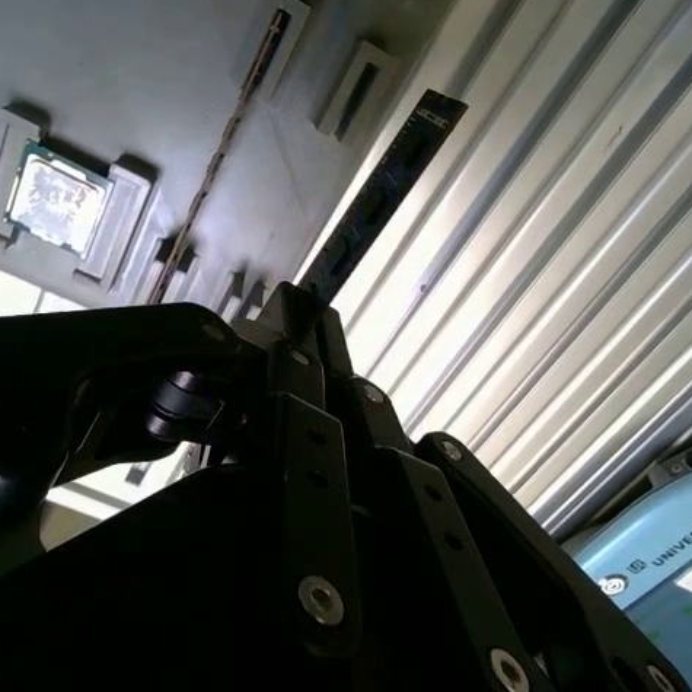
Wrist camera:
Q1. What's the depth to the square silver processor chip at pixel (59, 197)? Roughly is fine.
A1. Approximately 23 centimeters.

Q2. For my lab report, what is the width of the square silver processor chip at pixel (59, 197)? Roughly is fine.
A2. Approximately 4 centimeters.

